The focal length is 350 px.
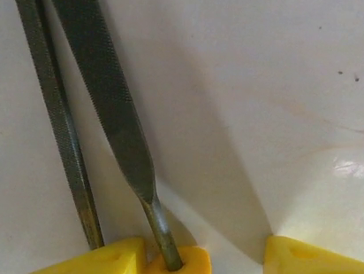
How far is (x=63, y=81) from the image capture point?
69 millimetres

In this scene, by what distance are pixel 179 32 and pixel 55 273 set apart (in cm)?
5.5

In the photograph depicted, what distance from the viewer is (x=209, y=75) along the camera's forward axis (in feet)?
0.22

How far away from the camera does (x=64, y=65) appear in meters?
0.07

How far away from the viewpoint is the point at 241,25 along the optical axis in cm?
6.3

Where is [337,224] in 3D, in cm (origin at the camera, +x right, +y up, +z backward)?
(3.8, -2.1, -8.4)

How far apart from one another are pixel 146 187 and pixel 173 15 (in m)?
0.04

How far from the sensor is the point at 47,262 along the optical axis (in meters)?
0.10

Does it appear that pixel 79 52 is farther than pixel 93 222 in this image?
No

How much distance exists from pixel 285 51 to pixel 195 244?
53mm

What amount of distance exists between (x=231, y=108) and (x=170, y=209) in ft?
0.10

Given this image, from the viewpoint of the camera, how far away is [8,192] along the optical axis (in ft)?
0.28

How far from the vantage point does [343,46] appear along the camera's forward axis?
63 millimetres

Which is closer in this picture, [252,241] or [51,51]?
[51,51]

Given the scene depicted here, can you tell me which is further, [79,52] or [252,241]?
[252,241]

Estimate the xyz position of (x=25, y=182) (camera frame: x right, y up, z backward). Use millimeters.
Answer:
(-36, -11, -83)

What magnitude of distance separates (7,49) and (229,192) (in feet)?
0.18

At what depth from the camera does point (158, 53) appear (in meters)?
0.07

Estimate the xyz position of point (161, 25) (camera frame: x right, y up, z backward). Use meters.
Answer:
(-0.004, 0.021, -0.064)

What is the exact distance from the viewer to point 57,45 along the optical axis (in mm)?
66

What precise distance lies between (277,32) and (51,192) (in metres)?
0.06
